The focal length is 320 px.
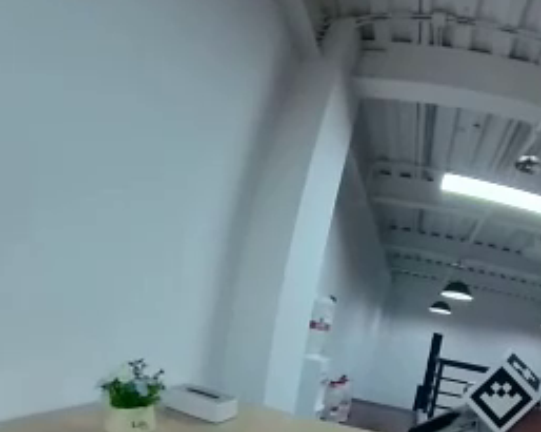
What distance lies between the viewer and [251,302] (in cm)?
156.0

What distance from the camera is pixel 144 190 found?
1125mm

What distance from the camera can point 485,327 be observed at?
3814 millimetres

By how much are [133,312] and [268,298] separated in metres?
0.66

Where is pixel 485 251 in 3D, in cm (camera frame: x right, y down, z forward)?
(311.3, 32.4, 407.4)

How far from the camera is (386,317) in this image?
4.49 metres

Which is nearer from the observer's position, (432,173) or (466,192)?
(466,192)

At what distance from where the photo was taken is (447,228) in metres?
4.28

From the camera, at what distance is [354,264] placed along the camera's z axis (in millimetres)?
3712

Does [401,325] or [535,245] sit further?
[401,325]

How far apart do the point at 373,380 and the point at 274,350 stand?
3620 mm

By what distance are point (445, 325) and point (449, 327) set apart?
7.4 cm

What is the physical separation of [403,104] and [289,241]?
1.75 m

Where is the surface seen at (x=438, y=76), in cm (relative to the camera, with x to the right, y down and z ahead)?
(95.2, -93.0, 188.0)

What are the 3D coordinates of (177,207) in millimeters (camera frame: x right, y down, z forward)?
(-340, -39, 1264)

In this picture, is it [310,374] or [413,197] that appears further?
[413,197]

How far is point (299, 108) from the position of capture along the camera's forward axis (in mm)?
1844

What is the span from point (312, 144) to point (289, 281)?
0.71m

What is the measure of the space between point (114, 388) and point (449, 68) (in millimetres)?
2297

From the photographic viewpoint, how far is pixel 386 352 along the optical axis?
14.061ft

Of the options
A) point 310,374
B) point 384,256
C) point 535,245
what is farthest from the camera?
point 384,256

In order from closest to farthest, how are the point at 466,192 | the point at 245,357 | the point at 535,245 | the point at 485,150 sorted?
1. the point at 245,357
2. the point at 466,192
3. the point at 485,150
4. the point at 535,245

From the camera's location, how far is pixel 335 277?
315.5 centimetres
